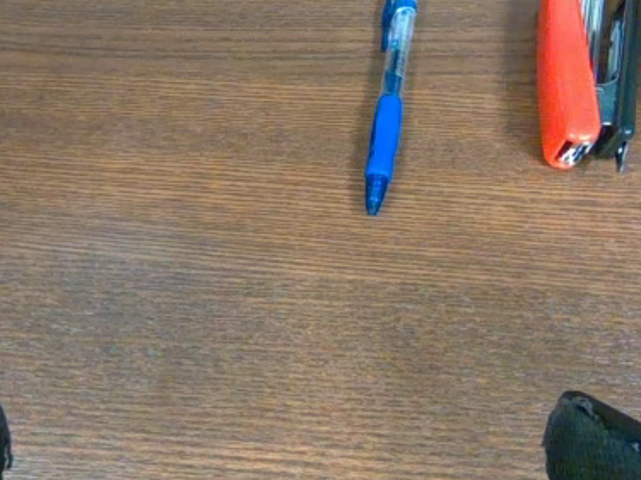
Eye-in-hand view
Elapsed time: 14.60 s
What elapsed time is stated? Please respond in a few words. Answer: 14.60 seconds
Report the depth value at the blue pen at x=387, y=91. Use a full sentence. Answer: The z-distance from the camera to the blue pen at x=387, y=91 is 0.25 m.
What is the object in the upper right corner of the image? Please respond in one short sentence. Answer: It is a red and black stapler.
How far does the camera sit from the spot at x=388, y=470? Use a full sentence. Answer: From the viewpoint of this photo, the spot at x=388, y=470 is 0.19 m away.
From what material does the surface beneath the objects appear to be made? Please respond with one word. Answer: Wood
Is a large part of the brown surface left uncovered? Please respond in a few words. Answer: Yes, most of it.
